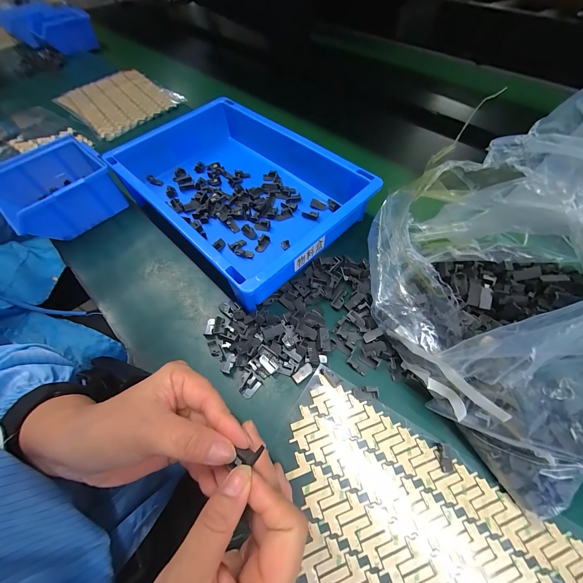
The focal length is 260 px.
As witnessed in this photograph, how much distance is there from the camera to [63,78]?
2.001 ft

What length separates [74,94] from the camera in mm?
552

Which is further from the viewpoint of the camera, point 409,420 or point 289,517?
point 409,420

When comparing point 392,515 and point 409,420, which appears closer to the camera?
point 392,515

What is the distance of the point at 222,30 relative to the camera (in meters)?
0.732

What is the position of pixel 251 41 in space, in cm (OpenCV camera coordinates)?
(-10.5, -65.5, 68.2)

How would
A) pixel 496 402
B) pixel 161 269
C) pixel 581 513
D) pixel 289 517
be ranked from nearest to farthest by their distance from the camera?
pixel 289 517 → pixel 496 402 → pixel 581 513 → pixel 161 269

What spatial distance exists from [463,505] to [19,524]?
0.309 metres

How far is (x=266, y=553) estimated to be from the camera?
12.6 cm

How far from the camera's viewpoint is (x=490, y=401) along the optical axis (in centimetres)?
17.4

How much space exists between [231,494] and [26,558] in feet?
0.477

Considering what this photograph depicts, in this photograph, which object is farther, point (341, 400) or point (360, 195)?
point (360, 195)

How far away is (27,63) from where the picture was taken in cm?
64.9

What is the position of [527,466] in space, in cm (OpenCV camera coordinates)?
(17.2, 12.8, 19.0)

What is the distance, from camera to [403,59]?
0.619 metres

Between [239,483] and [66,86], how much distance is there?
878mm

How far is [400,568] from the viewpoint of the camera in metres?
0.189

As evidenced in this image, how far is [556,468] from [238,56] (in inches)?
40.26

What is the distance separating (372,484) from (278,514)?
0.116 meters

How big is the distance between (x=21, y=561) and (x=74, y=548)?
0.099 feet

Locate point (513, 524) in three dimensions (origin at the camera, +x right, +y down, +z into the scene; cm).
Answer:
(17.1, 17.9, 19.9)

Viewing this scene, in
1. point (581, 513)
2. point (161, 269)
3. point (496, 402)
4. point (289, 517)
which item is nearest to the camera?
point (289, 517)

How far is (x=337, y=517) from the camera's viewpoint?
0.204 meters
